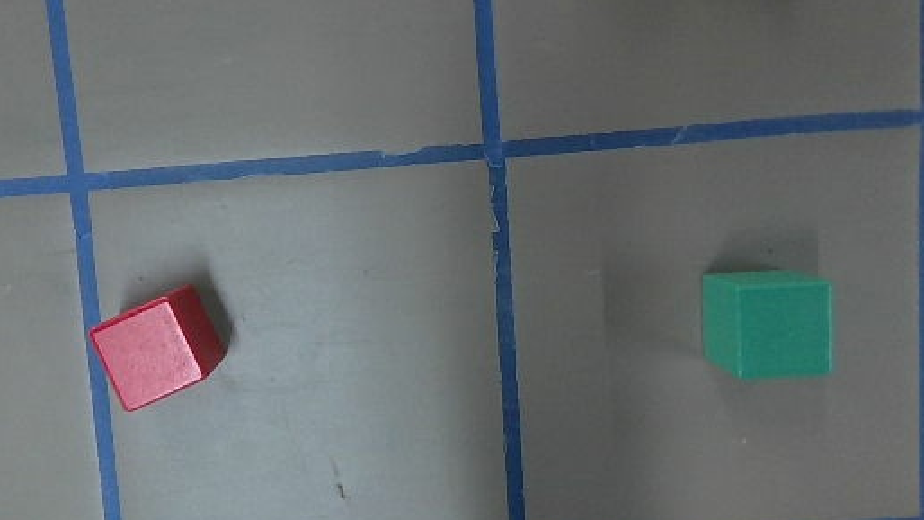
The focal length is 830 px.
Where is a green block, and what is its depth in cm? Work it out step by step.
Pixel: (766, 326)
Edge pixels: (767, 270), (767, 378)
Span in pixels = 378 - 270 = 108 px
True span ≈ 5.8 cm
Depth = focal length × true span / span in pixels = 830 × 5.8 / 108 = 44.6 cm
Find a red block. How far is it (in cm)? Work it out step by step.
Pixel: (157, 346)
Edge pixels: (107, 372), (213, 322)
Span in pixels = √((213 - 107)² + (372 - 322)²) = 117 px
True span ≈ 6.5 cm
Depth = focal length × true span / span in pixels = 830 × 6.5 / 117 = 46.1 cm
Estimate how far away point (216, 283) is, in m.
0.49
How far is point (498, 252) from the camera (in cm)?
47.8
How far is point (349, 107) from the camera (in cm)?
47.1
